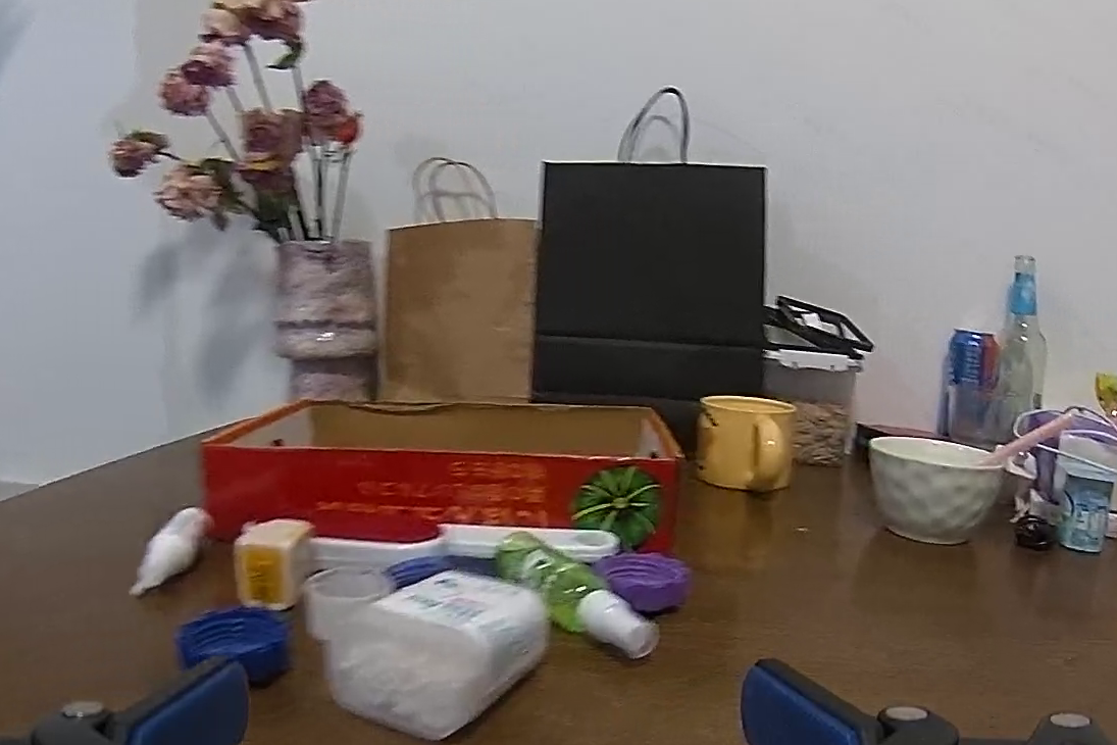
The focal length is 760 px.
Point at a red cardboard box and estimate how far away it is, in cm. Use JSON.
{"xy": [526, 464], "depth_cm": 48.0}
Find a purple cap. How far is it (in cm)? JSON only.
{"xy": [651, 585], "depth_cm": 40.0}
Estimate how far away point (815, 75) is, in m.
0.77
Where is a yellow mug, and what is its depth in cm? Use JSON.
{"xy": [748, 437], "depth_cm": 66.5}
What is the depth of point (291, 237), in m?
0.90
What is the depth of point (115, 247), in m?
1.08
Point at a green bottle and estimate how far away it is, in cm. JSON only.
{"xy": [577, 598], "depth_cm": 37.9}
